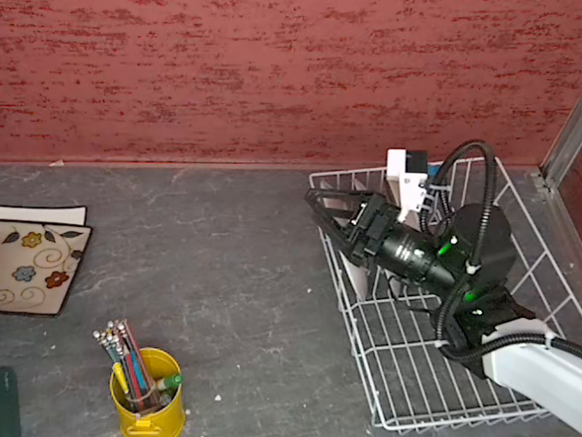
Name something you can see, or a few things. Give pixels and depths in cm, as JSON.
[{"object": "yellow pencil cup", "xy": [151, 410], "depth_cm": 81.1}, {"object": "coloured pencils bundle", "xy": [130, 368], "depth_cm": 81.9}]
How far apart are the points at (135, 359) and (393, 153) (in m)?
0.411
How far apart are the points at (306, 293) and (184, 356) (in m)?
0.231
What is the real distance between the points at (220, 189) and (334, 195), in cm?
51.1
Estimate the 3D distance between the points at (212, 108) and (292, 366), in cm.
48.6
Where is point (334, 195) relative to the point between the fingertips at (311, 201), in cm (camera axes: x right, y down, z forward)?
1.8, -0.5, -5.5
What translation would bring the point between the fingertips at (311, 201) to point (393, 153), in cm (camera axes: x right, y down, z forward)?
9.4, -5.6, -2.1
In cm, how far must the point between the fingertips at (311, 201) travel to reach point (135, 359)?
30.1
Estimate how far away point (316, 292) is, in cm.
106.9
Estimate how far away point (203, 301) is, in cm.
105.7
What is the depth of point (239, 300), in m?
1.058
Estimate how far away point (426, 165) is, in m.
0.759
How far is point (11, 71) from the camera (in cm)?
111.4
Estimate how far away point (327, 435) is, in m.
0.912
